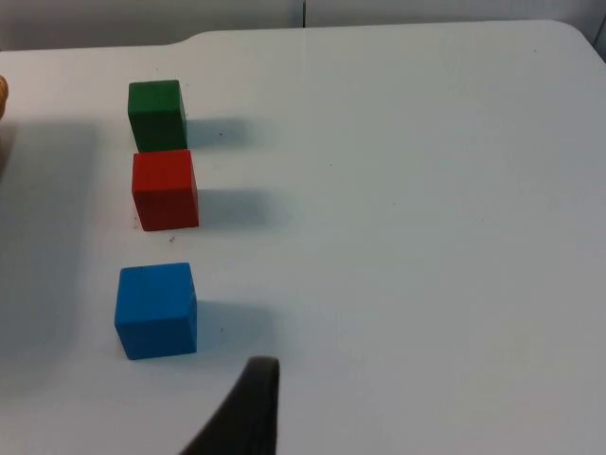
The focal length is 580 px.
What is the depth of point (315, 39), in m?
0.74
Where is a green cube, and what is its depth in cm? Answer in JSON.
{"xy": [156, 113], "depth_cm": 55.0}
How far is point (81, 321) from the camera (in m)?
0.45
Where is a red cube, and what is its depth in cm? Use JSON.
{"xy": [165, 193], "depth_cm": 48.6}
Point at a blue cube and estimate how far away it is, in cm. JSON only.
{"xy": [156, 315], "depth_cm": 39.8}
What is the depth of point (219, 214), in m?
0.53
